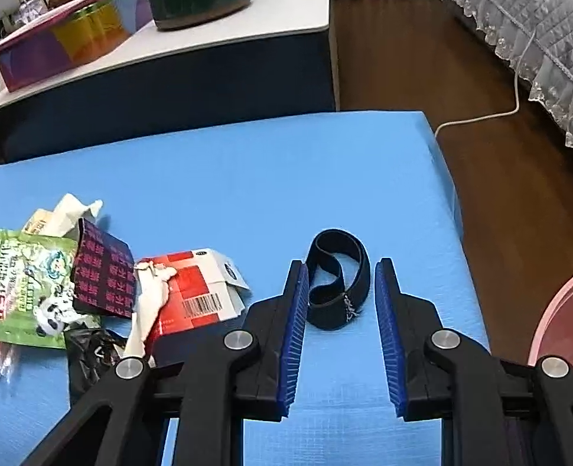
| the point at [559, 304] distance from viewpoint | 22.4 cm |
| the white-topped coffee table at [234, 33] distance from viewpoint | 34.8 cm |
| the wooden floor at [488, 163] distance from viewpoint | 72.4 cm |
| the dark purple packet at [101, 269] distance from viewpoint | 25.1 cm |
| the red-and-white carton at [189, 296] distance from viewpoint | 21.7 cm |
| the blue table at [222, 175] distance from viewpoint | 34.7 cm |
